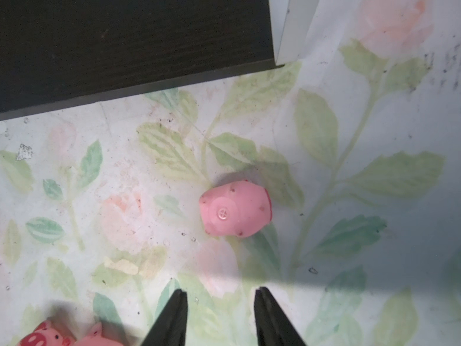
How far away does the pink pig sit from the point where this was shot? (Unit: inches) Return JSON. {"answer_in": 4}
